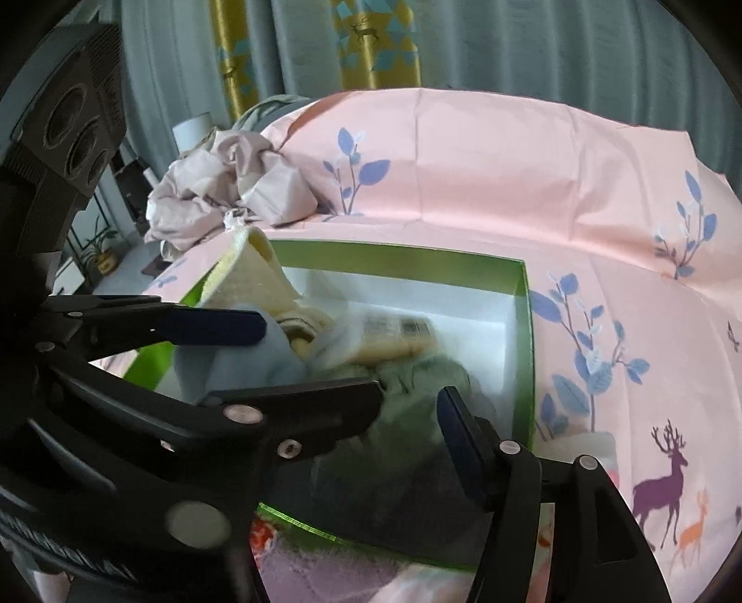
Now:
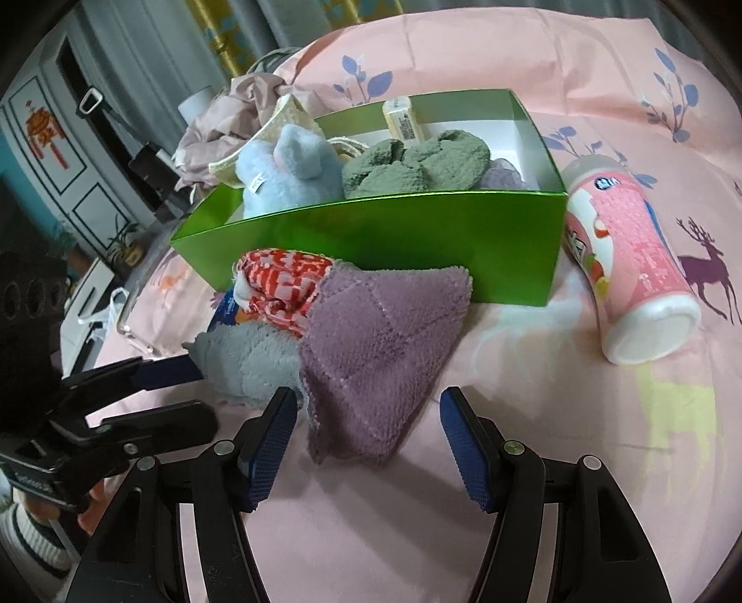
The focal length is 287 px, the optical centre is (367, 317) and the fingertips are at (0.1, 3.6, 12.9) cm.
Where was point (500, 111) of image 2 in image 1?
[502, 284]
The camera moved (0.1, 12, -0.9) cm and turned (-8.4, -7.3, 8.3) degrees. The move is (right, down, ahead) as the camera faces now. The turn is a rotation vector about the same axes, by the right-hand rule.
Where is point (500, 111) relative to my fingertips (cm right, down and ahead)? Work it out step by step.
Match in image 1: (502, 284)
Lens distortion: too large to triangulate
Depth by eye ≈ 19.4 cm
Right of the camera ≈ 12.4 cm
Down from the camera ≈ -19.2 cm
From the fingertips = (right, down, depth) − fingertips = (12.4, -19.2, 19.4) − (0.1, 3.6, 12.9) = (12.3, -22.8, 6.5) cm
If I closed now, would that point be between the fingertips? no
